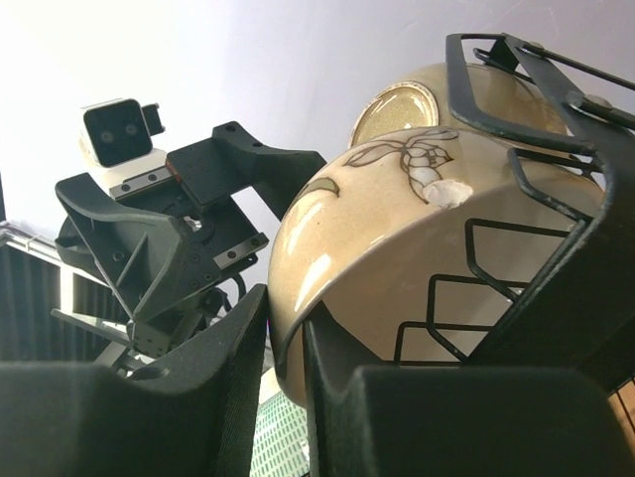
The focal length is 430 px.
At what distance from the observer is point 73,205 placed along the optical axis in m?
0.25

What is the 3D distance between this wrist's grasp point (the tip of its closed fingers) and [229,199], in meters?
0.18

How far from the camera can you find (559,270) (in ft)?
0.28

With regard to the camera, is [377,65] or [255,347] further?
[377,65]

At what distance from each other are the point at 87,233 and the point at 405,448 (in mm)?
265

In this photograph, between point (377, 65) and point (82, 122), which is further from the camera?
point (377, 65)

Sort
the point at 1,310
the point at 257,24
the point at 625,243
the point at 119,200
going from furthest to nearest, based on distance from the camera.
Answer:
the point at 1,310, the point at 257,24, the point at 119,200, the point at 625,243

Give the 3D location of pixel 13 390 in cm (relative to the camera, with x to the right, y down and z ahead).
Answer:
(-2.4, 1.2, 3.2)

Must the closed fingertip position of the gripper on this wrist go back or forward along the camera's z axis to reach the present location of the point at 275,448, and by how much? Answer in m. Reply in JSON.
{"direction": "forward", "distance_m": 0.032}

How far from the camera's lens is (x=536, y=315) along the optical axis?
92 millimetres

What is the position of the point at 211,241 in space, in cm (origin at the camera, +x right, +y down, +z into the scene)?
(-7.5, 0.2, 29.9)

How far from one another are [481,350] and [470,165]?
0.05 metres

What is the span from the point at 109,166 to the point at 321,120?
37.5 cm

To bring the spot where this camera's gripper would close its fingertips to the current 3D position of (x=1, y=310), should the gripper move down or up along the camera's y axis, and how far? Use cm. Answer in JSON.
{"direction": "down", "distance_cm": 40.6}

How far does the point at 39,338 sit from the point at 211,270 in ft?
10.73

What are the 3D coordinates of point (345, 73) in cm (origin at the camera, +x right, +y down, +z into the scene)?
(3.8, -22.5, 58.1)

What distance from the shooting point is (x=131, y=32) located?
0.61 m

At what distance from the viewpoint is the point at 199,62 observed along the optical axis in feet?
2.01

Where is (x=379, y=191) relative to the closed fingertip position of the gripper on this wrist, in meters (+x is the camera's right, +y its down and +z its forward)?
(0.028, -0.031, -0.033)

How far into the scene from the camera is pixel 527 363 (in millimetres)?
100

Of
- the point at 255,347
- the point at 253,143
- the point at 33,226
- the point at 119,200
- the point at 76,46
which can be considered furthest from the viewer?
the point at 33,226

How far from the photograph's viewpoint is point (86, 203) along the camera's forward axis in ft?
0.81

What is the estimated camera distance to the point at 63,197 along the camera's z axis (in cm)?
25.3

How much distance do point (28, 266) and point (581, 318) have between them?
10.062 feet

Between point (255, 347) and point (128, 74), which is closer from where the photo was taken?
point (255, 347)

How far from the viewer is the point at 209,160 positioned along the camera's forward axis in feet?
1.03

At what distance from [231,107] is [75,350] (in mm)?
3556
